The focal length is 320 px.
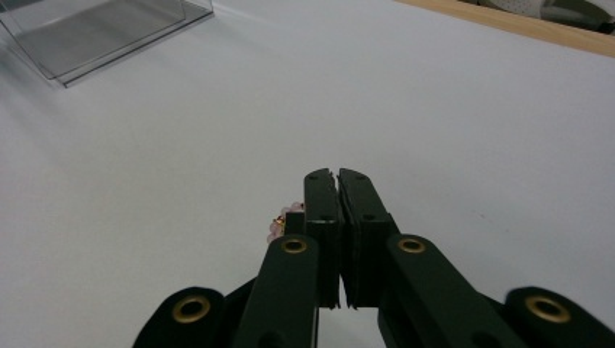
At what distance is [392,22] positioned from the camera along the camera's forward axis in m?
0.360

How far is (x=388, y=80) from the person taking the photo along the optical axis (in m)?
0.287

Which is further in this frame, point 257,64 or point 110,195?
point 257,64

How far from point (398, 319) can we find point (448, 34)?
1.150ft

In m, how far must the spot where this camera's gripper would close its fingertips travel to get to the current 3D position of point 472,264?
0.110

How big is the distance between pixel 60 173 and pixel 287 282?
0.825ft

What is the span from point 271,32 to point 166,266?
283 millimetres

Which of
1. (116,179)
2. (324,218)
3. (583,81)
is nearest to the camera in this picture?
(324,218)

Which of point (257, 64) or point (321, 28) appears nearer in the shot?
point (257, 64)

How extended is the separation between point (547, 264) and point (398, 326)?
0.151 meters

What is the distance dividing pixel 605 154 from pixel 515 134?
0.056 meters

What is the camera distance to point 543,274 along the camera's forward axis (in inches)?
6.54

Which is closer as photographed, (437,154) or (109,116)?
(437,154)

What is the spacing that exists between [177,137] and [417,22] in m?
0.290

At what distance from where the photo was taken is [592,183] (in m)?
0.203

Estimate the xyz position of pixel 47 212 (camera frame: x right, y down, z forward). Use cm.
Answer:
(-17.4, 2.6, 21.0)

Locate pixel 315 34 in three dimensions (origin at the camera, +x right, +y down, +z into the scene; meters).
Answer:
(0.009, -0.156, 0.351)

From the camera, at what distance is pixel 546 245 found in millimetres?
177

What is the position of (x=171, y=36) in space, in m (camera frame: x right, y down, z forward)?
(-0.158, -0.160, 0.366)

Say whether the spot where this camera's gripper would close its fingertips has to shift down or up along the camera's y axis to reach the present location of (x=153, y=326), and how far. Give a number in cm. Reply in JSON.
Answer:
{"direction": "down", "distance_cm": 1.9}

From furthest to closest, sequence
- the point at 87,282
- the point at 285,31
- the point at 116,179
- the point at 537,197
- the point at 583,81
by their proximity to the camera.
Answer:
1. the point at 285,31
2. the point at 583,81
3. the point at 116,179
4. the point at 537,197
5. the point at 87,282

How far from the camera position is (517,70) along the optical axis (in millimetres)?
288

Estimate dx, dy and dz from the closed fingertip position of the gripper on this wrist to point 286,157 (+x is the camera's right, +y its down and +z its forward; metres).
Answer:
(-0.024, -0.018, 0.118)

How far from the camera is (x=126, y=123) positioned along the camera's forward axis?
0.266 meters

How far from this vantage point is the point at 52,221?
8.06 inches

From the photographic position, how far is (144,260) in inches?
7.22

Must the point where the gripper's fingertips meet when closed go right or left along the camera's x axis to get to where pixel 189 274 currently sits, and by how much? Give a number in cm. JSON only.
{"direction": "left", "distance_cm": 7.5}
